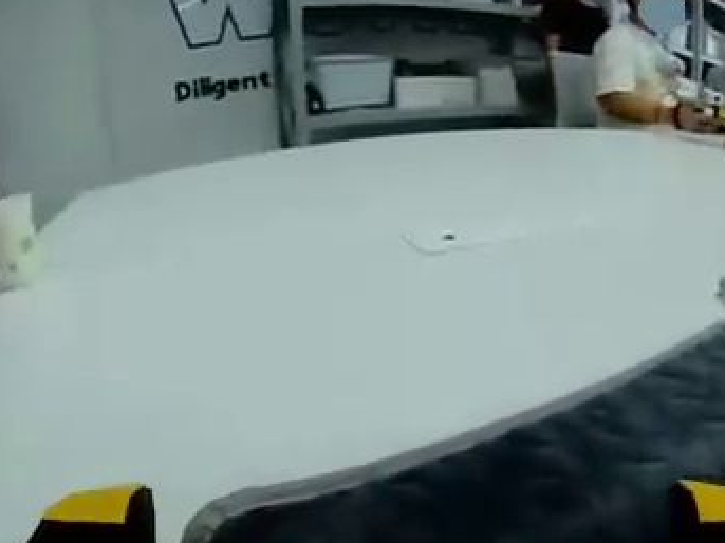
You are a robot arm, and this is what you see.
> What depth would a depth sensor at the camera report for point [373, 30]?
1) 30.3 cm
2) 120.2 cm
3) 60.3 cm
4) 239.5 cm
4) 239.5 cm
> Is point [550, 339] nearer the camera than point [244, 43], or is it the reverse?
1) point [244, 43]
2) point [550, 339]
2) point [550, 339]
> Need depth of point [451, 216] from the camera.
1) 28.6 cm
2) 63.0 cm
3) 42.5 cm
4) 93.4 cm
3) 42.5 cm
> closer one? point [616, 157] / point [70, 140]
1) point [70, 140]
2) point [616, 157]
2) point [616, 157]
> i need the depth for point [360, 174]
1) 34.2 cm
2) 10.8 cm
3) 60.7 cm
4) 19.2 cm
3) 60.7 cm
